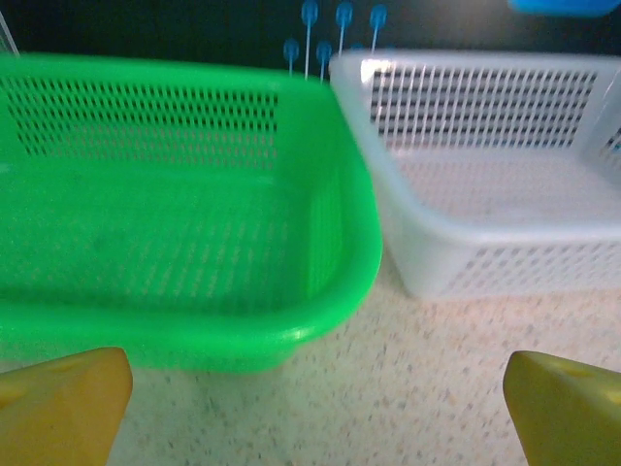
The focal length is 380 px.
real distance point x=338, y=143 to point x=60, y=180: 26.8 cm
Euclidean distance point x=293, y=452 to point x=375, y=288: 12.7 cm
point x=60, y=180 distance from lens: 35.2 cm
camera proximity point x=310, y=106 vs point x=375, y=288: point x=375, y=288
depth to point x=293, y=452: 19.9 cm
